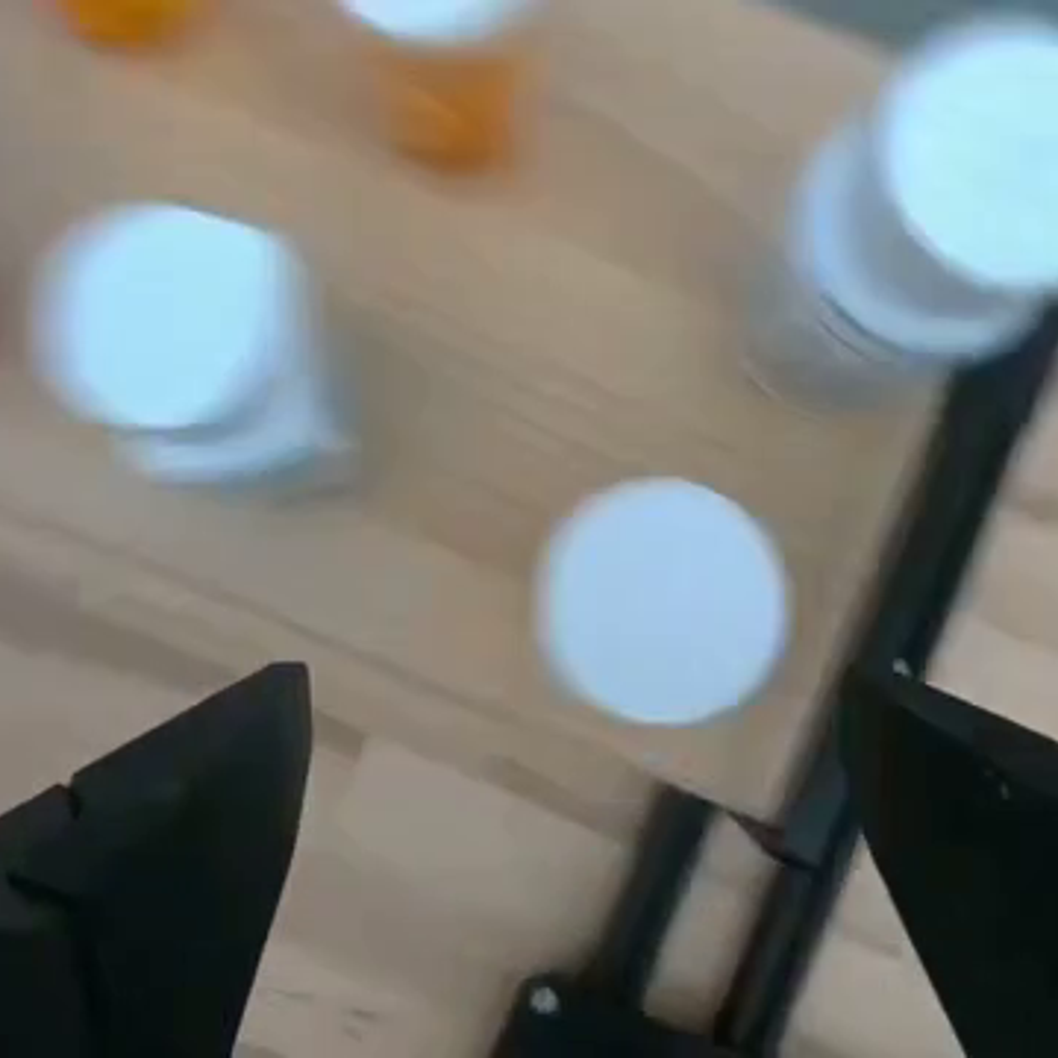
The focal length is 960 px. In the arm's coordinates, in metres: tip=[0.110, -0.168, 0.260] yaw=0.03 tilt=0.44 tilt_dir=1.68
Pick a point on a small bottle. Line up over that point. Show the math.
Small bottle: pixel (186, 362)
Going straight down, the gripper lands at: (568, 662)
Error right in the image ≈ -0.064 m
Error up in the image ≈ 0.051 m
Image right, in the arm's axes = (cos(yaw), sin(yaw)) = (cos(0.03), sin(0.03)) = (1.000, 0.030)
Image up, in the arm's axes = (-sin(yaw), cos(yaw)) = (-0.030, 1.000)
Move = error right × image right + error up × image up = -0.064 × (1.000, 0.030) + 0.051 × (-0.030, 1.000) = (-0.066, 0.049) m
New position = tip + move = (0.110, -0.168) + (-0.066, 0.049) = (0.044, -0.119) m
Distance to move = √((-0.066)² + 0.049²) = 0.082 m
Lined up before the move (within 0.02 m)? 0.082 ≥ 0.02, so no
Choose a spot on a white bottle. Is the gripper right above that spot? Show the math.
White bottle: pixel (968, 204)
Going straight down, the gripper lands at: (568, 662)
Error right in the image ≈ 0.065 m
Error up in the image ≈ 0.076 m
Image right, in the arm's axes = (cos(yaw), sin(yaw)) = (cos(0.03), sin(0.03)) = (1.000, 0.030)
Image up, in the arm's axes = (-sin(yaw), cos(yaw)) = (-0.030, 1.000)
Move = error right × image right + error up × image up = 0.065 × (1.000, 0.030) + 0.076 × (-0.030, 1.000) = (0.063, 0.078) m
New position = tip + move = (0.110, -0.168) + (0.063, 0.078) = (0.173, -0.090) m
Distance to move = √(0.063² + 0.078²) = 0.100 m
Lined up (within 0.02 m)? 0.100 ≥ 0.02, so no
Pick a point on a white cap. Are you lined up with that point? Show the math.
White cap: pixel (662, 606)
Going straight down, the gripper lands at: (568, 662)
Error right in the image ≈ 0.018 m
Error up in the image ≈ 0.010 m
Image right, in the arm's axes = (cos(yaw), sin(yaw)) = (cos(0.03), sin(0.03)) = (1.000, 0.030)
Image up, in the arm's axes = (-sin(yaw), cos(yaw)) = (-0.030, 1.000)
Move = error right × image right + error up × image up = 0.018 × (1.000, 0.030) + 0.010 × (-0.030, 1.000) = (0.018, 0.011) m
New position = tip + move = (0.110, -0.168) + (0.018, 0.011) = (0.128, -0.157) m
Distance to move = √(0.018² + 0.011²) = 0.021 m
Lined up (within 0.02 m)? 0.021 ≥ 0.02, so no
